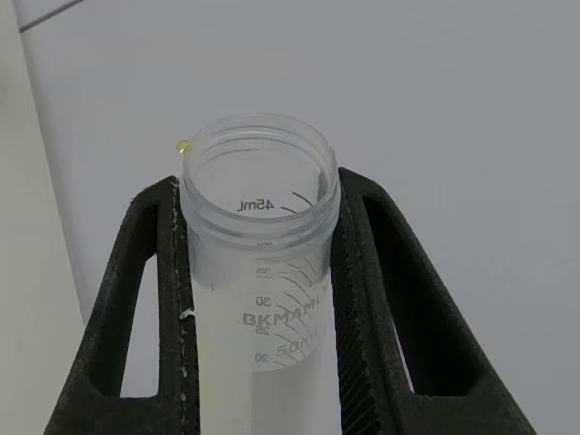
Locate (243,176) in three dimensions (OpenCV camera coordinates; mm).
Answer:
(-13, -11, 173)

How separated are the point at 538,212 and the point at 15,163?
0.298 metres

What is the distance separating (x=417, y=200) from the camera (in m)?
0.368

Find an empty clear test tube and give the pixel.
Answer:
(261,256)

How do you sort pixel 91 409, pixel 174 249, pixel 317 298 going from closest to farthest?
pixel 91 409 < pixel 174 249 < pixel 317 298

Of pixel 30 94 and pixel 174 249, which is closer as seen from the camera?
pixel 174 249

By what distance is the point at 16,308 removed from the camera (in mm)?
340

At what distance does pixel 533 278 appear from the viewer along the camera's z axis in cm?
35.0

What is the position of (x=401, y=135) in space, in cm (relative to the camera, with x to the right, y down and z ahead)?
(6.0, -4.5, 37.3)

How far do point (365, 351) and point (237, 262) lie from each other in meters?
0.043

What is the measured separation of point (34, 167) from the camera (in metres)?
0.403

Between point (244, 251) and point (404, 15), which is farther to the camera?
point (404, 15)

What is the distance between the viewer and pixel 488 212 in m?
0.358

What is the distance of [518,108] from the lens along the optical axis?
1.178ft

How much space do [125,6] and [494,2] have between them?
0.746ft

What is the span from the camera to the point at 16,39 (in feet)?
1.414

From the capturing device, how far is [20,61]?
0.427m

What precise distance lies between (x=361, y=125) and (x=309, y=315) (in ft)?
0.740
